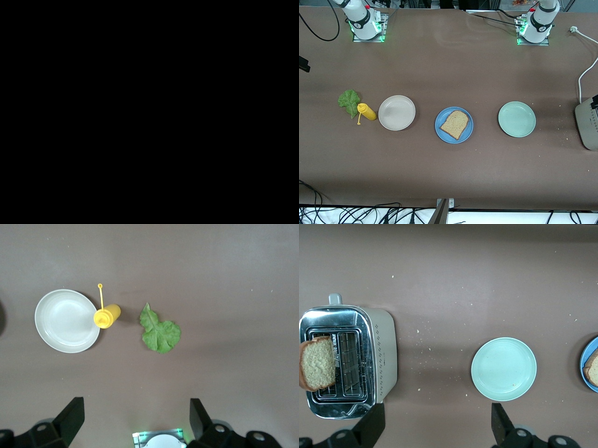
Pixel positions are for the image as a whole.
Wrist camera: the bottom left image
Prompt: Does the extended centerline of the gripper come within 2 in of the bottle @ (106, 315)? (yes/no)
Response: No.

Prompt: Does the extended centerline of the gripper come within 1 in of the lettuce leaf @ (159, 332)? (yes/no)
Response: No.

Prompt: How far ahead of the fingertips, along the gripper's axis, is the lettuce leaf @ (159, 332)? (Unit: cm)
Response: 42.2 cm.

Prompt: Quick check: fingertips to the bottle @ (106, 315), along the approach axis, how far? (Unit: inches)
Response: 10.3 in.

